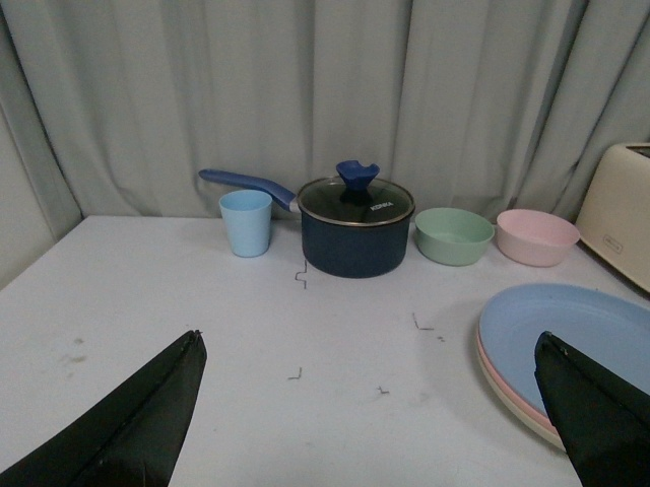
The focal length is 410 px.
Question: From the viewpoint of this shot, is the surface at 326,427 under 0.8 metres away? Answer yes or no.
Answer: Yes

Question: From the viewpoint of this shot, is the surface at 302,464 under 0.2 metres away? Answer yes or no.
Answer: No

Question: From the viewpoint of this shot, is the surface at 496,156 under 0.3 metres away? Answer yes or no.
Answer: No

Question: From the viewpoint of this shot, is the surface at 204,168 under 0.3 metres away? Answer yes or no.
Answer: No

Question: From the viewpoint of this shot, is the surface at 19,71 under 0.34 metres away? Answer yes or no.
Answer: No

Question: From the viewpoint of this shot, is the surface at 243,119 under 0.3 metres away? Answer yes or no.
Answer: No

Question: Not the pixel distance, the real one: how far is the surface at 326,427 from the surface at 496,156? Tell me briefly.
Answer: roughly 0.495 metres

